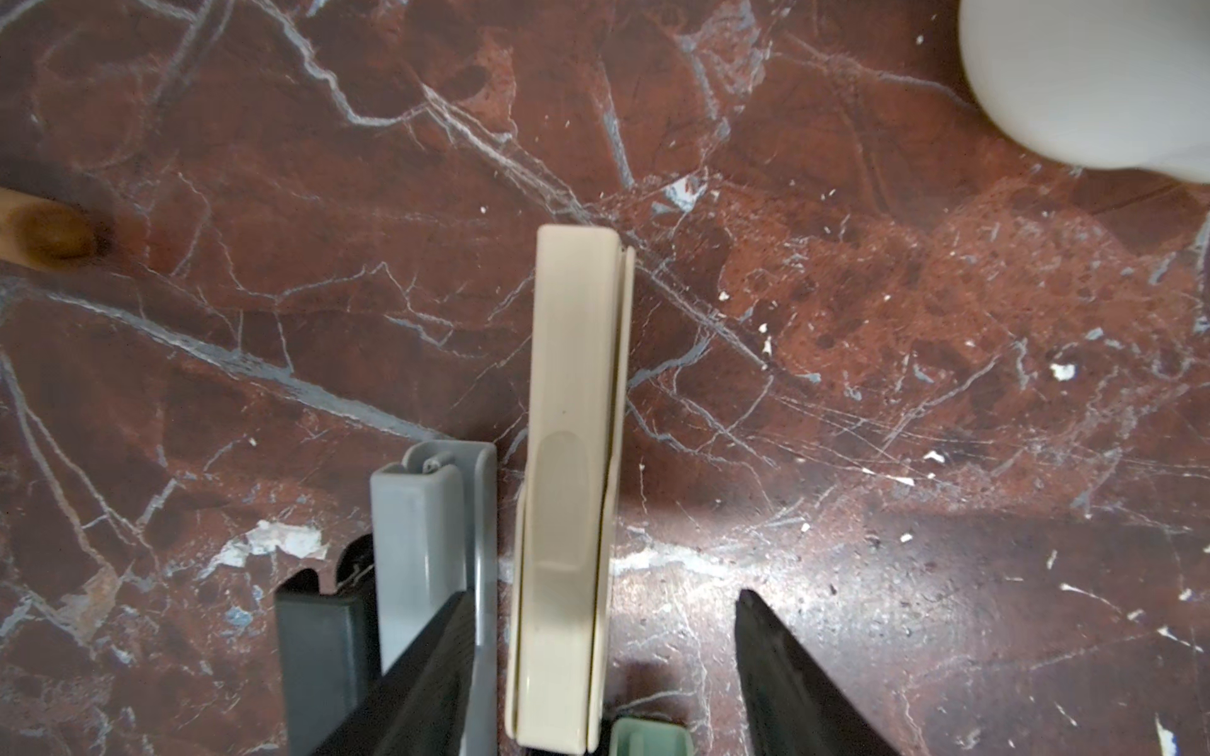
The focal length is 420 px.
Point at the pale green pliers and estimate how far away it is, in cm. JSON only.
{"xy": [647, 733], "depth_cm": 14.7}
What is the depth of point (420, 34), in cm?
13.8
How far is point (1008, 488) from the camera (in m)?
0.130
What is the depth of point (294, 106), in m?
0.145
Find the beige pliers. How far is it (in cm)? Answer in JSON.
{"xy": [574, 458], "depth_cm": 10.8}
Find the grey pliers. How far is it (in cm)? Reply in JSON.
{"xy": [420, 557], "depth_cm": 11.3}
